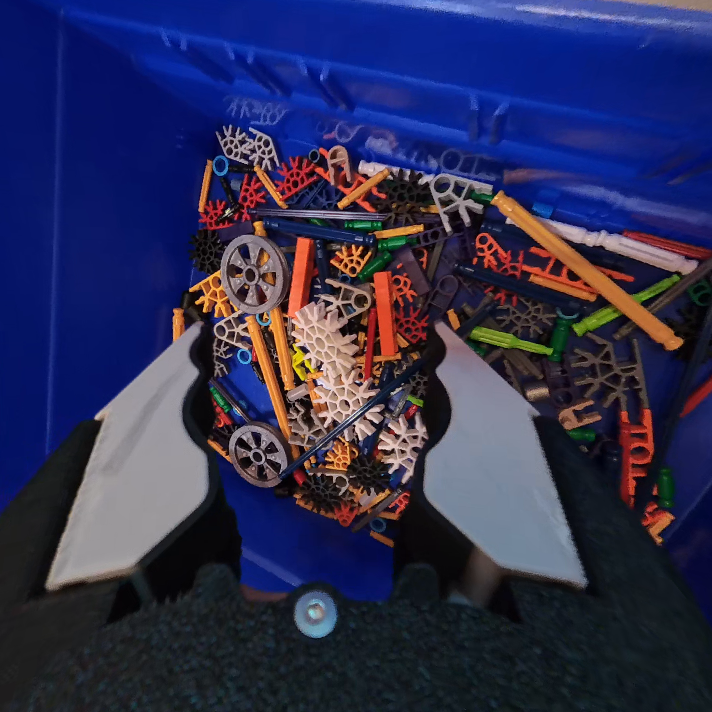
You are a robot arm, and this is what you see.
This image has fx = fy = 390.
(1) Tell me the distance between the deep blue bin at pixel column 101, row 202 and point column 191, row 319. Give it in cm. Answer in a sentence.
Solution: Taking depth into account, the deep blue bin at pixel column 101, row 202 and point column 191, row 319 are 7.7 cm apart.
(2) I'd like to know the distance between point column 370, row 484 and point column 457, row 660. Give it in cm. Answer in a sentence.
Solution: The segment joining point column 370, row 484 and point column 457, row 660 has a length of 15.9 cm.
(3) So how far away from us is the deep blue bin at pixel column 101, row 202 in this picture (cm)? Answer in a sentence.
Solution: The distance between the camera and the deep blue bin at pixel column 101, row 202 comes out to 15.3 cm.
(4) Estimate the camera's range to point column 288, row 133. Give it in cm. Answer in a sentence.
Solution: The distance between the camera and point column 288, row 133 comes out to 17.4 cm.
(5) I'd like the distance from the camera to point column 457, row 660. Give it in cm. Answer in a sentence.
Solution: The depth of point column 457, row 660 is 4.7 cm.
